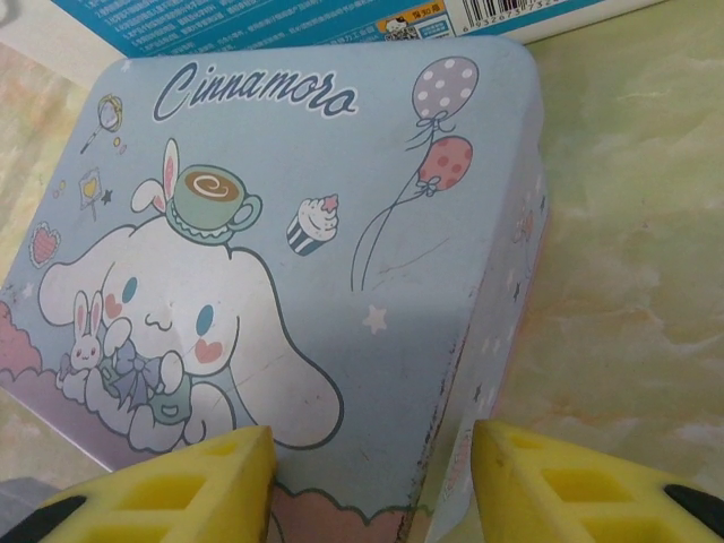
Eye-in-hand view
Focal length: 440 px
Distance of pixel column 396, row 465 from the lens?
Approx. 8.5 centimetres

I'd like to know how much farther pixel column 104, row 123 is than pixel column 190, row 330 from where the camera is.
Approx. 4.6 centimetres

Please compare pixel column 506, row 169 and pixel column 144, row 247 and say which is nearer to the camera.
Pixel column 506, row 169

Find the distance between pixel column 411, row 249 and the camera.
Approx. 9.7 centimetres

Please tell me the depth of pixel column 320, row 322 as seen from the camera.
Approx. 10.1 centimetres

